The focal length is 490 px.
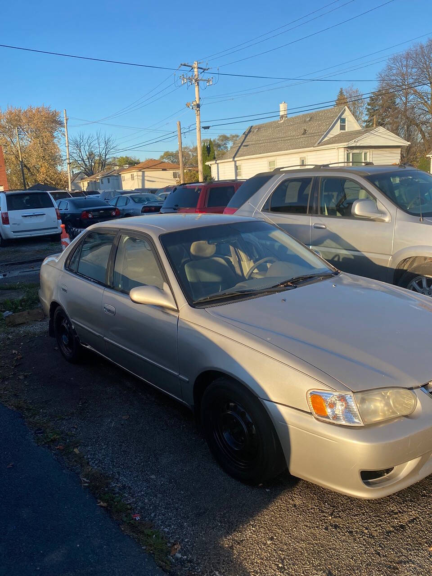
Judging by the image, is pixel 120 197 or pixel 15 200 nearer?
pixel 15 200

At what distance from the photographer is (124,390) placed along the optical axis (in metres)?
4.52

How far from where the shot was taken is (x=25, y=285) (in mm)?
9148

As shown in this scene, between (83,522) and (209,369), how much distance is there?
1122mm

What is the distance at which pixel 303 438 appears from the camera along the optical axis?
8.50 feet

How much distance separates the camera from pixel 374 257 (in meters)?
6.10

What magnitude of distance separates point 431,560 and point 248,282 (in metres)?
2.13

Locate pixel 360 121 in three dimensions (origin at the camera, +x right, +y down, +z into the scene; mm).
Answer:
(18051, -20867, 61500)

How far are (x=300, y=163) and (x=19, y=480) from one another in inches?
1277

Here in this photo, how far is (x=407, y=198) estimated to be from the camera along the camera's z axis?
6.09m

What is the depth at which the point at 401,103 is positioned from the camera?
5097 centimetres

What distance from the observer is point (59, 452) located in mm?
3537

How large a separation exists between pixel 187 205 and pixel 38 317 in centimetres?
592

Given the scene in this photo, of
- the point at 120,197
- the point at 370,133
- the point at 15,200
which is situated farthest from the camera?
the point at 370,133

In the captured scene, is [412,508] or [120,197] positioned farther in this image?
[120,197]

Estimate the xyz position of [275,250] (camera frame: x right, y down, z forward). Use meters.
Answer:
(0.51, -0.33, 4.27)

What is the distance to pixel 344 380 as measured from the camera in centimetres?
255

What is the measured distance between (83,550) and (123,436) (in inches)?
47.3

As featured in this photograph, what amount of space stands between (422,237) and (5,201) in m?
13.2

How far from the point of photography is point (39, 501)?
2.97 meters

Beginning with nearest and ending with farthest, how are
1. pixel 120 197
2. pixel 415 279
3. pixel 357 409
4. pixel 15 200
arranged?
pixel 357 409
pixel 415 279
pixel 15 200
pixel 120 197

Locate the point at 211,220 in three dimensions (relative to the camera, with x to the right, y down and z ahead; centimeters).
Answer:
(-4, -60, 436)

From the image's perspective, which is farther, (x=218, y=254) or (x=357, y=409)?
(x=218, y=254)
